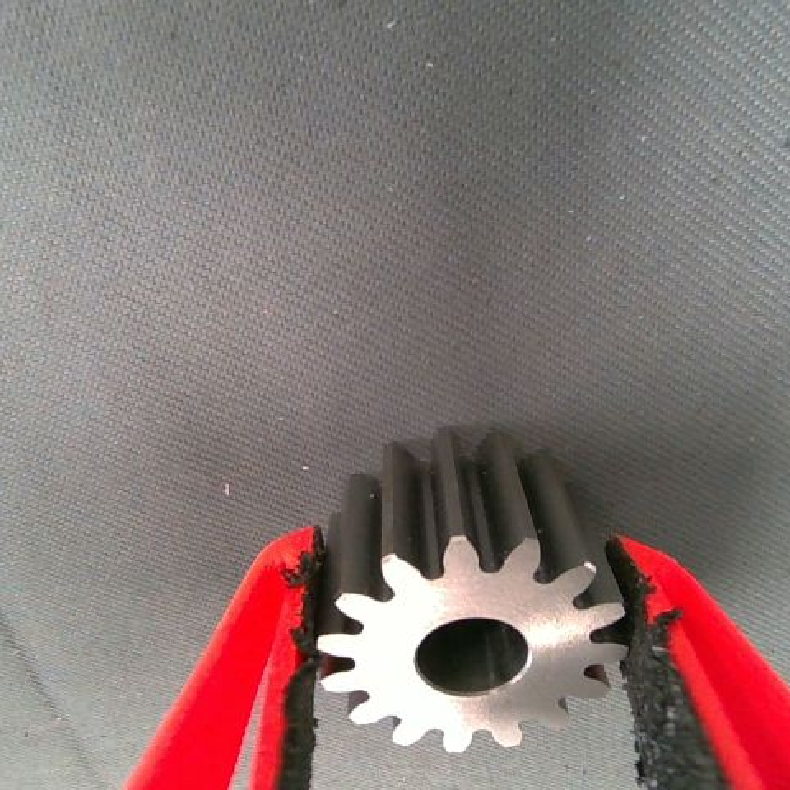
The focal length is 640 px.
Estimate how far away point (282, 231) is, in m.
0.078
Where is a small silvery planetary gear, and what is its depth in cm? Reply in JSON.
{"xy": [471, 601], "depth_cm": 7.5}
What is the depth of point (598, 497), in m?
0.100
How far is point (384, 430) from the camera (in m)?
0.092
